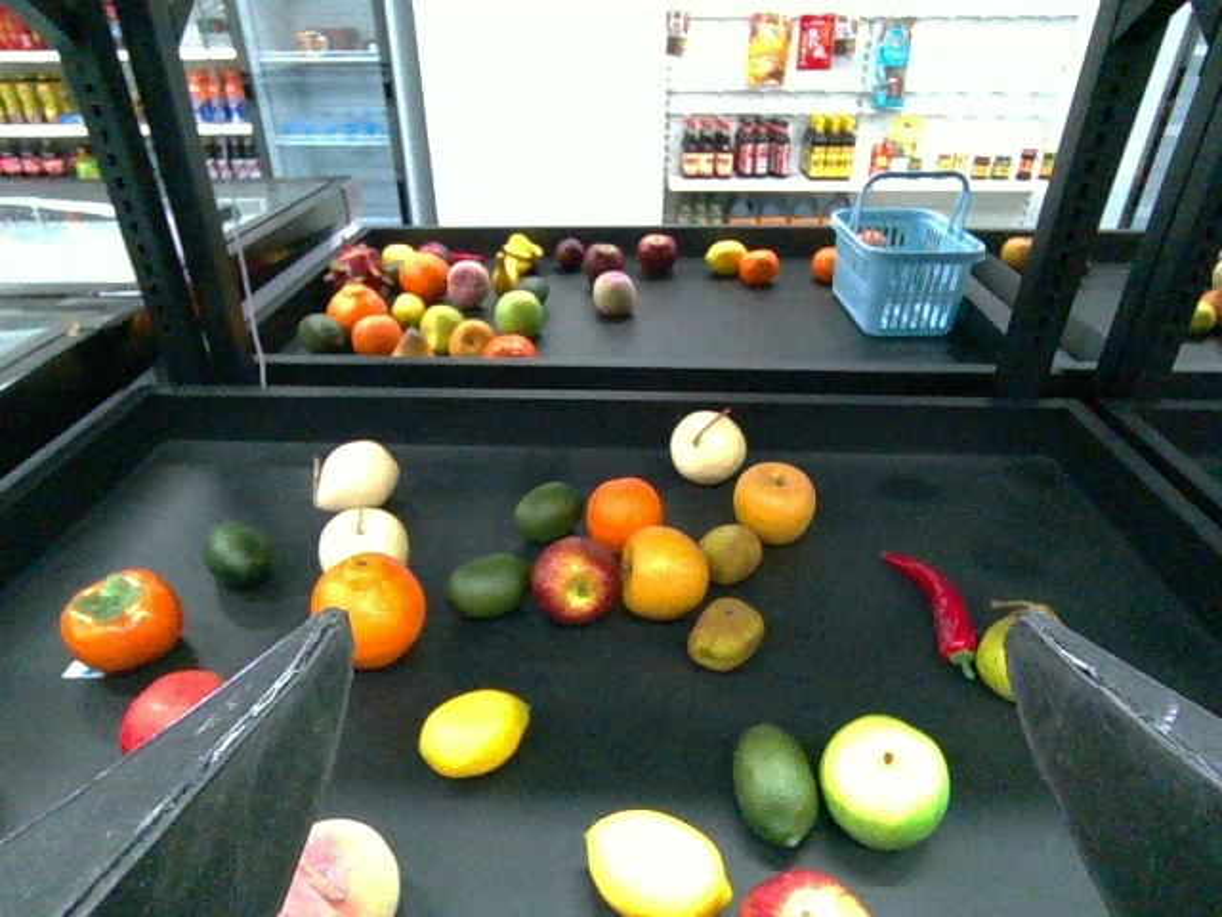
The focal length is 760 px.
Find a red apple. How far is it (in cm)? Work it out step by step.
Pixel: (575, 581)
Edge pixels: (531, 580), (619, 580)
Size in pixels = 619 − 531 = 88 px
Real size ≈ 7.9 cm
Distance = focal length × real size ÷ size in pixels = 760 × 7.9 ÷ 88 = 68.2 cm
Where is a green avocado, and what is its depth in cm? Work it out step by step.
Pixel: (485, 585)
Edge pixels: (447, 587), (527, 587)
Size in pixels = 527 − 447 = 80 px
Real size ≈ 7.3 cm
Distance = focal length × real size ÷ size in pixels = 760 × 7.3 ÷ 80 = 69.3 cm
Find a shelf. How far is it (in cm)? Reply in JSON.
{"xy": [879, 499], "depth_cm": 87.7}
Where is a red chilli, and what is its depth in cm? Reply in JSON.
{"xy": [936, 604], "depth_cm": 69.6}
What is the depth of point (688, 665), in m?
0.66
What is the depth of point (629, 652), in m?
0.67
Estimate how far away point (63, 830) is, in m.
0.06
